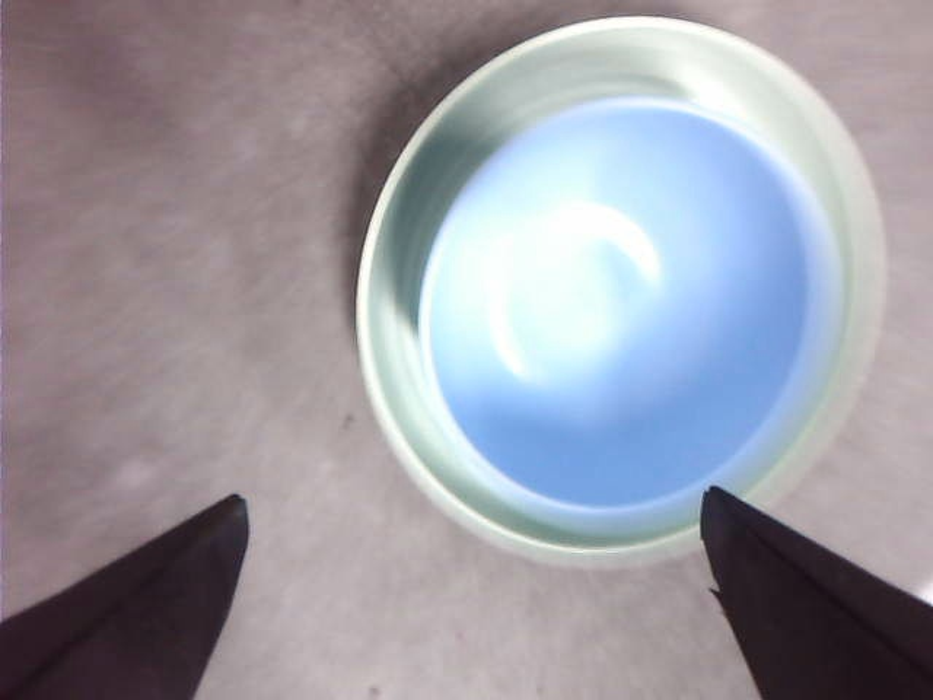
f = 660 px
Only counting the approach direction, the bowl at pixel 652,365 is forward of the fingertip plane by 0.140 metres.
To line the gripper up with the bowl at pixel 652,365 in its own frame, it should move 0.068 metres right and 0.027 metres down.
